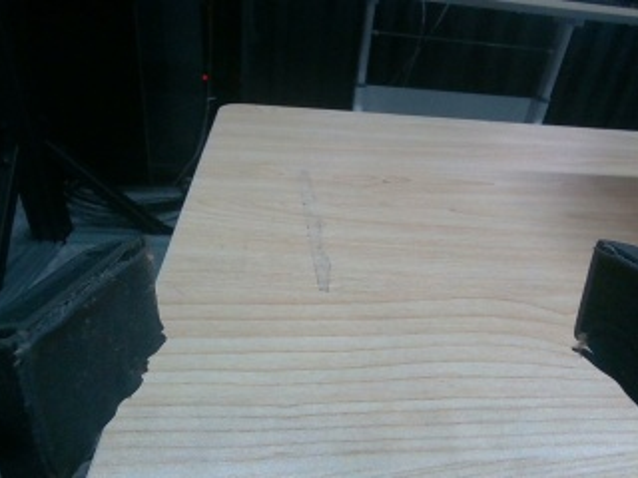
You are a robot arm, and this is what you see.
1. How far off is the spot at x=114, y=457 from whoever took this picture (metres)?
0.160
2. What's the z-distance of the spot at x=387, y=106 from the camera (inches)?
52.2
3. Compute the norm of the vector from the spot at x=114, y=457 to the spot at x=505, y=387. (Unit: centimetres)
16.6
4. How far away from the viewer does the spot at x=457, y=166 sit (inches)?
16.1
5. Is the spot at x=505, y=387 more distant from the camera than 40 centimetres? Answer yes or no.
No
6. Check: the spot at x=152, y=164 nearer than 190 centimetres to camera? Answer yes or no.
Yes
